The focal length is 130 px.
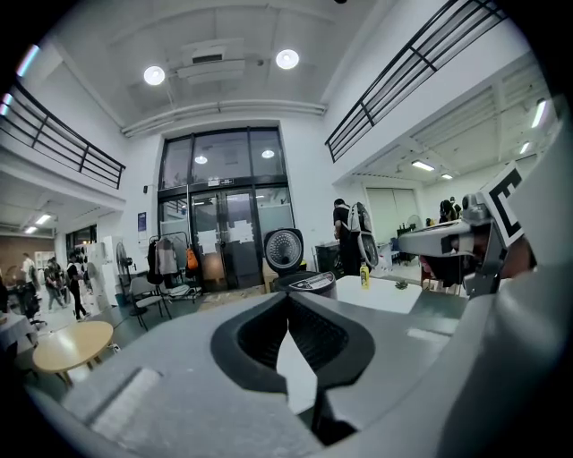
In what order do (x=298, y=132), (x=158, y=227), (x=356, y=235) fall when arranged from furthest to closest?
1. (x=298, y=132)
2. (x=158, y=227)
3. (x=356, y=235)

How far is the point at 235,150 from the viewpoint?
329.5cm

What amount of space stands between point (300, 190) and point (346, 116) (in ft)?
6.933

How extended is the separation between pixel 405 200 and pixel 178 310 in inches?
301.66

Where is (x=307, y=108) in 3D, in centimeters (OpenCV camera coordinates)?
(68.2, -353.3, 323.6)

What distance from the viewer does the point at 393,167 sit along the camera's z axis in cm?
312.1

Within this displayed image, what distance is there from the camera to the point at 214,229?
3007 mm

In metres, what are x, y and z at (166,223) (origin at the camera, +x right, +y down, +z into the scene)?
(-2.963, -0.090, 2.768)

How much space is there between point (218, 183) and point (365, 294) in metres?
3.473

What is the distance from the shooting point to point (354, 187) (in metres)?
3.600

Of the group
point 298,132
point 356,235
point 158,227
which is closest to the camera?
point 356,235

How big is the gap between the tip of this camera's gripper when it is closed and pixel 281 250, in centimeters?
69.7

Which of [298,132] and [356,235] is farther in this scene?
[298,132]

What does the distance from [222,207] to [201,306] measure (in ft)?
7.216

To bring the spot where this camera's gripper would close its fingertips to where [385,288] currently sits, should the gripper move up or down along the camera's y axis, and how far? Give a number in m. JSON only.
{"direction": "down", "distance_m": 0.324}

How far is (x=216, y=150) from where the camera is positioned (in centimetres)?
317.9

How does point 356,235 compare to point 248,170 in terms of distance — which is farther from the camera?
point 248,170

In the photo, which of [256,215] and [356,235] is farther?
[256,215]

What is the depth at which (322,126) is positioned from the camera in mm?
3602

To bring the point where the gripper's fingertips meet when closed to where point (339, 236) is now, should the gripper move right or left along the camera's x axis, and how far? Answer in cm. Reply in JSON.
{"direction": "right", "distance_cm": 74.2}

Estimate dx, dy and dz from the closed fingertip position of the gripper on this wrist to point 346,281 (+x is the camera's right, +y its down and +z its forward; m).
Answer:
(0.460, 0.364, 0.827)

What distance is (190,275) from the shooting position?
239.1 cm

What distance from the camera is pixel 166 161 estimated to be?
9.328ft

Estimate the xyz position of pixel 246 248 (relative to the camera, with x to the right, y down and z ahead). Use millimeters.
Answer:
(-904, 512, 3121)

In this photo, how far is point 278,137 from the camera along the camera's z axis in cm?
363.8

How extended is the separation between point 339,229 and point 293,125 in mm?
3442

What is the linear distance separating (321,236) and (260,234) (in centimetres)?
148.7
